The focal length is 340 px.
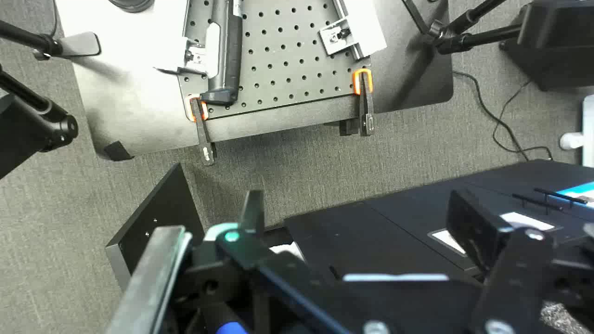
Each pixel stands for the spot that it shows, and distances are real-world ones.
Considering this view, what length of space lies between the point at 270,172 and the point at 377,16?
34.39 inches

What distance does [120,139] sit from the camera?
52.2 centimetres

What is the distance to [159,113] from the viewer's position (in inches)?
20.79

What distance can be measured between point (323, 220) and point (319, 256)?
0.308 meters

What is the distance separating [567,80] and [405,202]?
88.1 cm

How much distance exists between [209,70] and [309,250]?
693 millimetres

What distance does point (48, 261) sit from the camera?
1.254 m

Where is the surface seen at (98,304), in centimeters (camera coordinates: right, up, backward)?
(-76.6, -52.8, -131.3)

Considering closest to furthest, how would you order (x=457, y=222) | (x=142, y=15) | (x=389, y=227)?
(x=457, y=222) < (x=142, y=15) < (x=389, y=227)

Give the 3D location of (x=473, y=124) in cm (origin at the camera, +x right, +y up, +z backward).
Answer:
(77.1, 19.0, -149.1)

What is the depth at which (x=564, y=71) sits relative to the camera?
4.627ft

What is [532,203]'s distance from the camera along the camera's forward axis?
1.045 metres

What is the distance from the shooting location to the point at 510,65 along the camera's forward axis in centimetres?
148.3

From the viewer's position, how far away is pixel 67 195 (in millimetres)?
1231

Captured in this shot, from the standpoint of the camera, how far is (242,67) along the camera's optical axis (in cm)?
54.1

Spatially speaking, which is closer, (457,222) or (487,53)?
(457,222)
